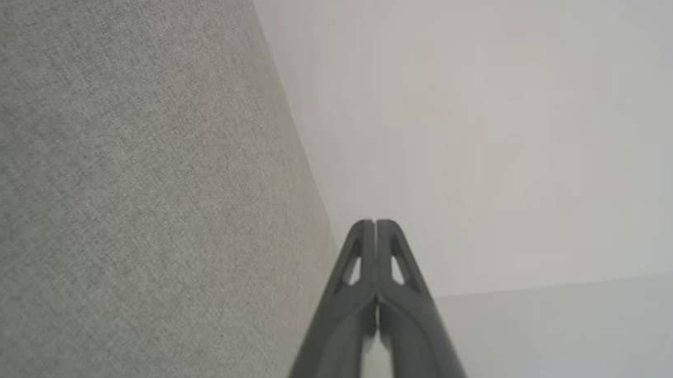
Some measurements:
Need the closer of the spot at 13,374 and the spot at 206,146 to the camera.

the spot at 13,374

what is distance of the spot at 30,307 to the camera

15.0 centimetres

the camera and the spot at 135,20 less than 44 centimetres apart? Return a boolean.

true

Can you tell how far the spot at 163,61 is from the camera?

22.9 centimetres

